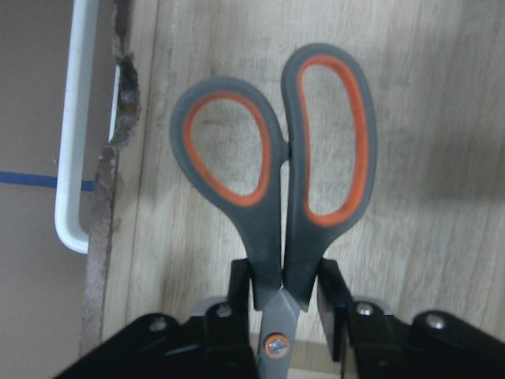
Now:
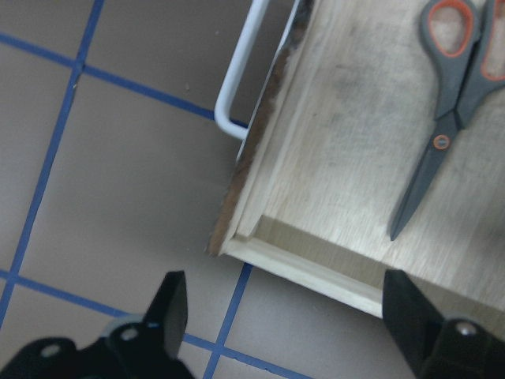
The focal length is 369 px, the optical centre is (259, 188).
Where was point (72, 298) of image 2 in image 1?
out of view
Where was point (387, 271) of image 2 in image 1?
on the gripper
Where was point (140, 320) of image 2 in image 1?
on the gripper
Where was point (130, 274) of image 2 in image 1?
out of view
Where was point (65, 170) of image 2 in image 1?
out of view
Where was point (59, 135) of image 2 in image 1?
out of view
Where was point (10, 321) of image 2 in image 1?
out of view
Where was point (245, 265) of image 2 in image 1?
hidden
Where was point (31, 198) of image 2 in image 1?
out of view
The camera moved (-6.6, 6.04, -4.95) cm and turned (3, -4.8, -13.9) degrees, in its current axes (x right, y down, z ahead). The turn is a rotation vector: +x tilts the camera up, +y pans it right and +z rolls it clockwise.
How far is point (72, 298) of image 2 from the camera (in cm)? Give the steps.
Match in image 1: out of view, so can't triangulate
Depth by eye ≈ 39.7 cm
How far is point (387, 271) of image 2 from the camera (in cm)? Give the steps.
Match in image 1: it moves with the camera, so can't triangulate
Depth by eye ≈ 14.5 cm
